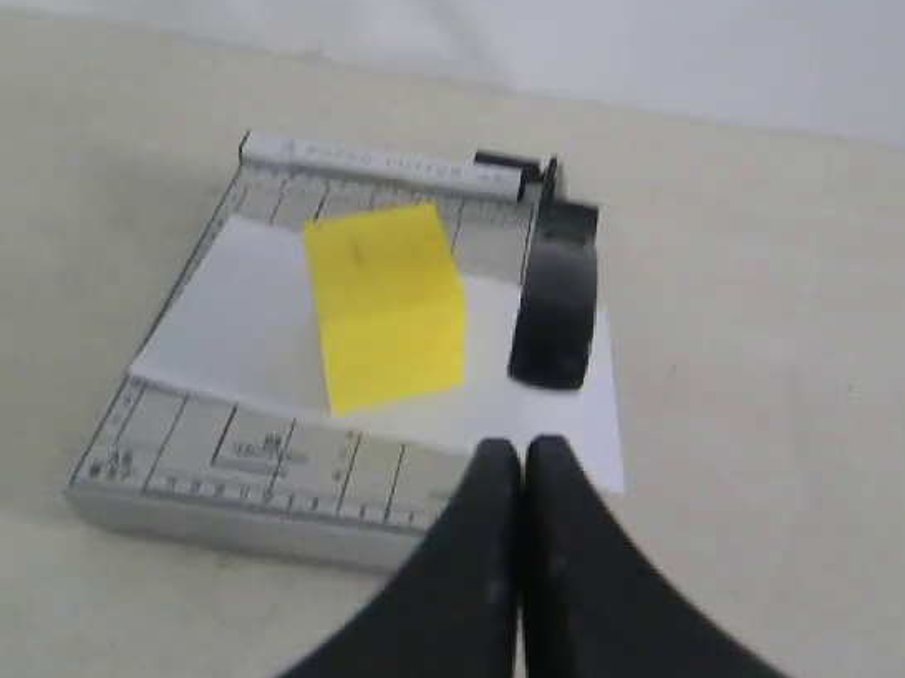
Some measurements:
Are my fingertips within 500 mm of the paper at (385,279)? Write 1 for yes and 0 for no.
1
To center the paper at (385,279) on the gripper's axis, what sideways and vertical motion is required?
left by 58 mm, down by 53 mm
